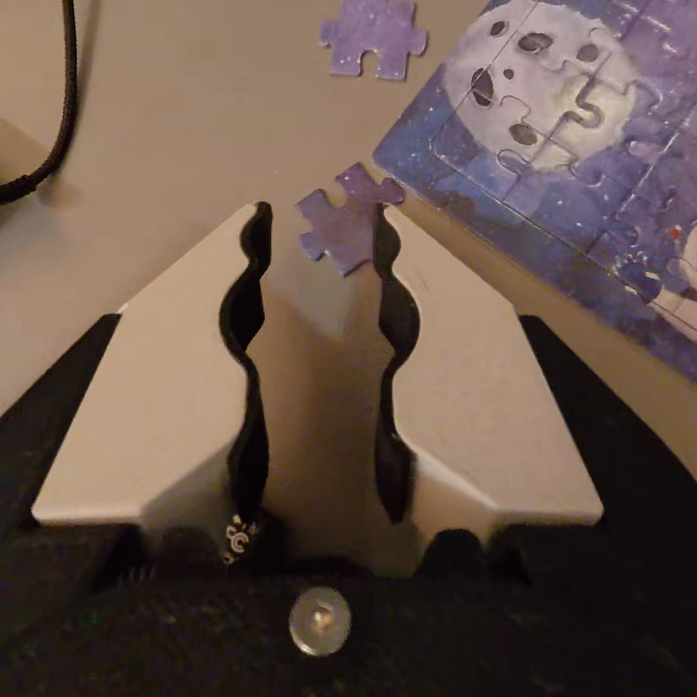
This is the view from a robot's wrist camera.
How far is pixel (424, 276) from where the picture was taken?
106 mm.
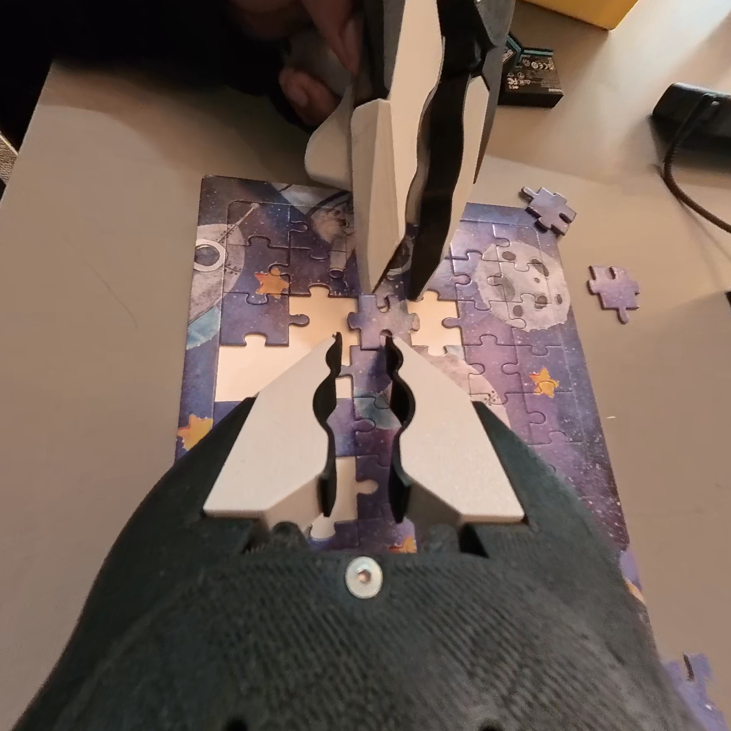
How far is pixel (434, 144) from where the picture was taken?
144 mm.
